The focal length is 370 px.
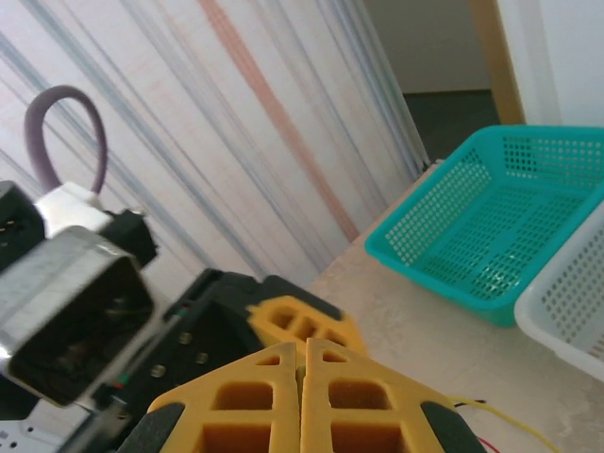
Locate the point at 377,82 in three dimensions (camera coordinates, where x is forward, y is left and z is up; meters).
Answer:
(0.817, -0.170, 0.312)

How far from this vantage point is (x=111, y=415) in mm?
143

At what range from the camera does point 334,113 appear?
805 mm

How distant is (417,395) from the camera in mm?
65

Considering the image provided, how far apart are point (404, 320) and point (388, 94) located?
1.638ft

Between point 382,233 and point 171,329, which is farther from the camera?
point 382,233

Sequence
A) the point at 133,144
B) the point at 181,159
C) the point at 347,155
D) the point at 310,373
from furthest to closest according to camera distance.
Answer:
1. the point at 347,155
2. the point at 181,159
3. the point at 133,144
4. the point at 310,373

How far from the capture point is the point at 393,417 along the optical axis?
0.059 meters

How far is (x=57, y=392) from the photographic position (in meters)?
0.118

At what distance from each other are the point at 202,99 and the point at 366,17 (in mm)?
376

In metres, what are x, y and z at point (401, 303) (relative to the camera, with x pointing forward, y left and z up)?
(0.637, -0.175, -0.136)

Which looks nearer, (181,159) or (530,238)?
(530,238)

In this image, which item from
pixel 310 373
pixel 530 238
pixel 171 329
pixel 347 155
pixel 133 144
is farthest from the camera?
pixel 347 155

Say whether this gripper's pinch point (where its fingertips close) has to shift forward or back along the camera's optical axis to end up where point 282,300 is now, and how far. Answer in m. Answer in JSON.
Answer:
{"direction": "forward", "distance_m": 0.068}

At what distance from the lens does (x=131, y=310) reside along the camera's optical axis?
13.3 centimetres

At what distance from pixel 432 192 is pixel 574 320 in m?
0.303

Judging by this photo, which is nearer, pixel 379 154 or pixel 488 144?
pixel 488 144

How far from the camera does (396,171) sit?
36.55 inches

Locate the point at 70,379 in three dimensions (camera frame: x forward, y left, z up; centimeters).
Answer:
(12.0, 7.5, -5.1)

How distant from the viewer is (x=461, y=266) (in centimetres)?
62.2

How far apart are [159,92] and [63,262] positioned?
0.600m

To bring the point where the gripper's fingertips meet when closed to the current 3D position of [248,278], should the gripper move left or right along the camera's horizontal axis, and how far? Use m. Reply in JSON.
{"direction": "left", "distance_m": 0.024}

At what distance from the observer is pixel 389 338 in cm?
60.0

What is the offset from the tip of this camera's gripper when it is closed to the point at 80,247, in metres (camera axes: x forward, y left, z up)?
(0.021, 0.069, 0.027)

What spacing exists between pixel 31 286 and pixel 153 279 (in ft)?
2.119

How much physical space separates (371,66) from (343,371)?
2.698 ft

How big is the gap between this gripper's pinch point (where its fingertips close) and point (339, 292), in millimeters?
658
